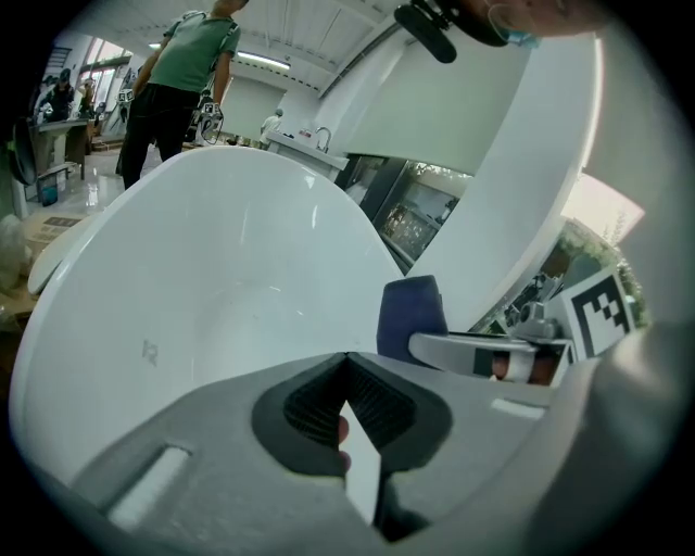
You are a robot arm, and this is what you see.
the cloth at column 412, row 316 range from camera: 15.6 centimetres
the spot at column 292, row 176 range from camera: 66.7 centimetres
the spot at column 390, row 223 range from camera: 124.3 centimetres
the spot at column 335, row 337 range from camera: 54.4 centimetres
